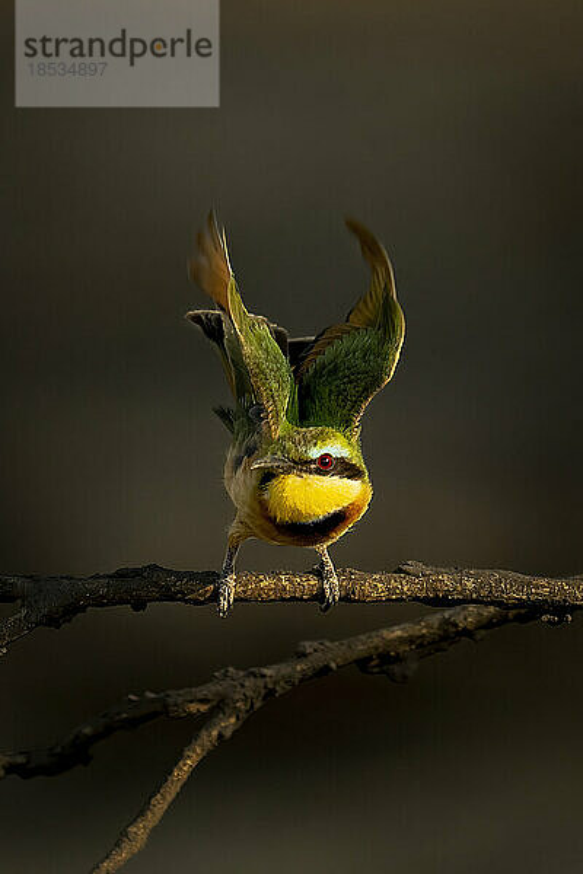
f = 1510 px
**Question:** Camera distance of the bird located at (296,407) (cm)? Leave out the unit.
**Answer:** 41.7

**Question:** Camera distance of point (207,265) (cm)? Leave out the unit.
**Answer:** 38.9

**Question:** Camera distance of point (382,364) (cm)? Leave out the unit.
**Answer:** 39.8

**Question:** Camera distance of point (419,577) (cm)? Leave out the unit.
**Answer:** 37.3

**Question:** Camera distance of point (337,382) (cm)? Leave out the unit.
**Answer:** 40.6

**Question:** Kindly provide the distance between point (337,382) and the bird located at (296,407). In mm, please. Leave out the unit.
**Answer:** 17

